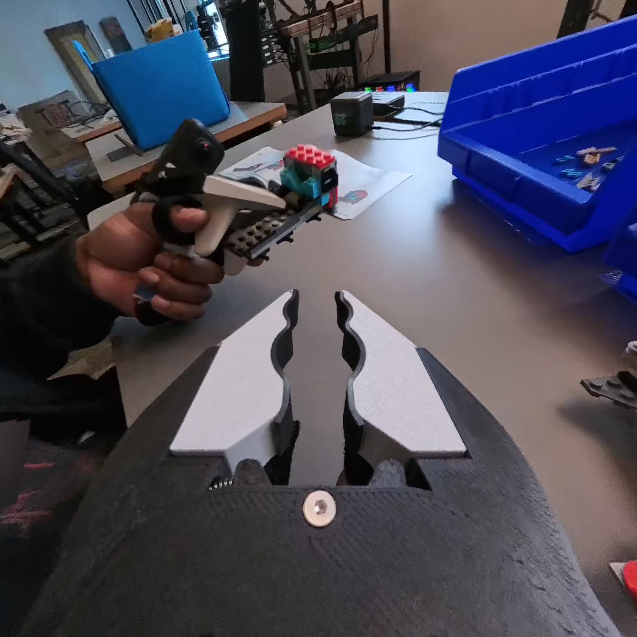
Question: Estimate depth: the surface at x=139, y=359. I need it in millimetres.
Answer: The camera is 262 mm from the surface at x=139, y=359.

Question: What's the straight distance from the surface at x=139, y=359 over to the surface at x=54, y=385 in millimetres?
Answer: 81 mm or so.

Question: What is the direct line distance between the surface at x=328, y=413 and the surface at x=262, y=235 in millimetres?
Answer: Around 129 mm, point to point.

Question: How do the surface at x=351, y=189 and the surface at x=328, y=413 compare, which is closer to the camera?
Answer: The surface at x=328, y=413 is closest.

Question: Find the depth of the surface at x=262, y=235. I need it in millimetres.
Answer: 187 mm from the camera.

